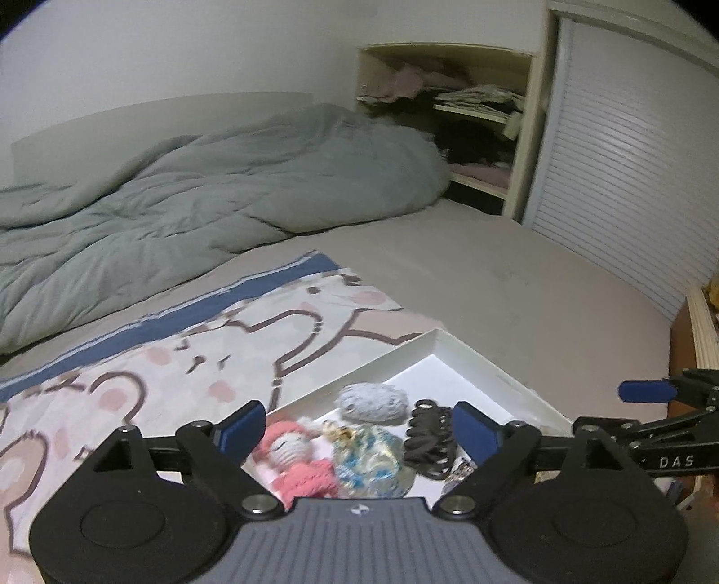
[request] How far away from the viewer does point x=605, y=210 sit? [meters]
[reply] Its depth is about 0.783 meters.
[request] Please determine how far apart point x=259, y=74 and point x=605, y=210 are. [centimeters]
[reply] My estimate is 128.9 centimeters.
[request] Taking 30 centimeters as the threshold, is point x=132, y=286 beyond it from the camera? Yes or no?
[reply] yes
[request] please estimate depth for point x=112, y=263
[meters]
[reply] It's roughly 0.539 meters from the lens.
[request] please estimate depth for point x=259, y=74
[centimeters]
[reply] That's 95.4 centimeters.
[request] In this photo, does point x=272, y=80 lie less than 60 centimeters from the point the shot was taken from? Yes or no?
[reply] no
